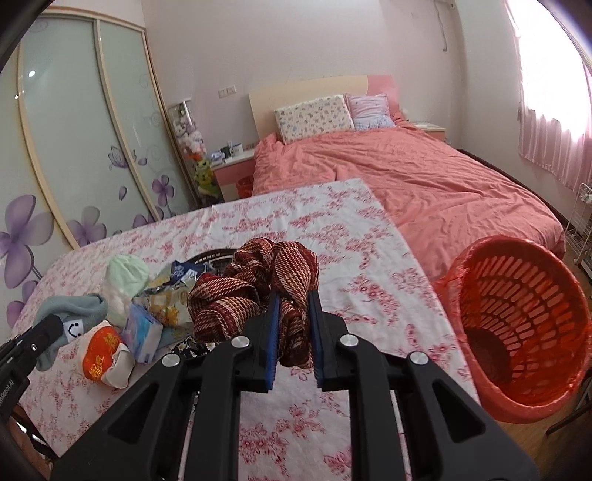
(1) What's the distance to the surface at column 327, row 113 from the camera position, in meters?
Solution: ~1.792 meters
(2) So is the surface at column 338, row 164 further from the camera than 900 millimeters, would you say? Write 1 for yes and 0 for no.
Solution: 1
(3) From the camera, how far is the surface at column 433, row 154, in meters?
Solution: ~1.201 meters
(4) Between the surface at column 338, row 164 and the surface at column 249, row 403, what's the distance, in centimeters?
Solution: ~128.4 centimeters
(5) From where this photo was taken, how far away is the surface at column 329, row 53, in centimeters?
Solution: ~164.3 centimeters
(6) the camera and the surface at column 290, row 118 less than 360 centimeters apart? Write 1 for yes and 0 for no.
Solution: 1
